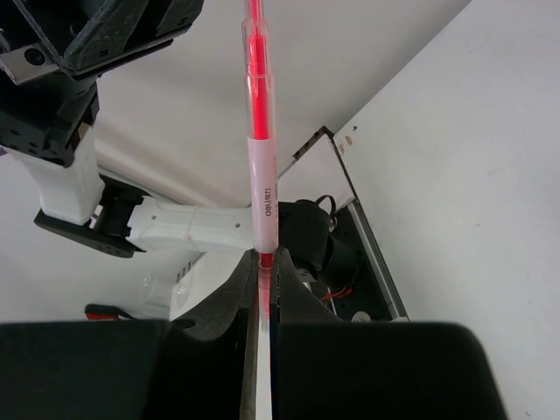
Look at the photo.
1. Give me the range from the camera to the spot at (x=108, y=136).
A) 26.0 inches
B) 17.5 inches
A
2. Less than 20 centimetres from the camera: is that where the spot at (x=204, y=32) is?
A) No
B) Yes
A
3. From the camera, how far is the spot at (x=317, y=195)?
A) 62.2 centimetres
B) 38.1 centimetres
A
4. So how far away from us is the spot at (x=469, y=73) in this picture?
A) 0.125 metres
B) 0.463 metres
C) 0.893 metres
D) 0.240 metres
B
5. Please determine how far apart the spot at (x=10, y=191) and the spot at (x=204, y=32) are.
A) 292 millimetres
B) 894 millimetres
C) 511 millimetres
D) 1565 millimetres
C
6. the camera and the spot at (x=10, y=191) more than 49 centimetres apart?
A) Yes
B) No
A
